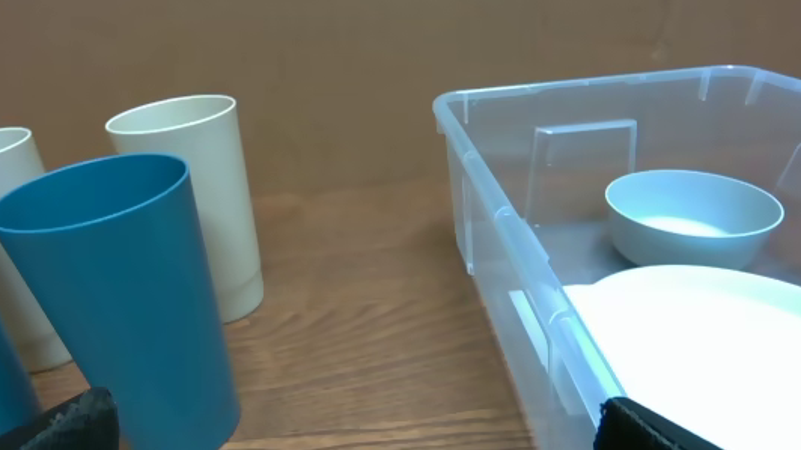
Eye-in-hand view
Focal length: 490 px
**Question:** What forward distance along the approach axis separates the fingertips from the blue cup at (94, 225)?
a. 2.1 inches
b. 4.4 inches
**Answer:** b

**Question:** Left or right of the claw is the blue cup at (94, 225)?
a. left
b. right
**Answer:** a

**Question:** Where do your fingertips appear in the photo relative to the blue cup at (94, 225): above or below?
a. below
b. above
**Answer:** a

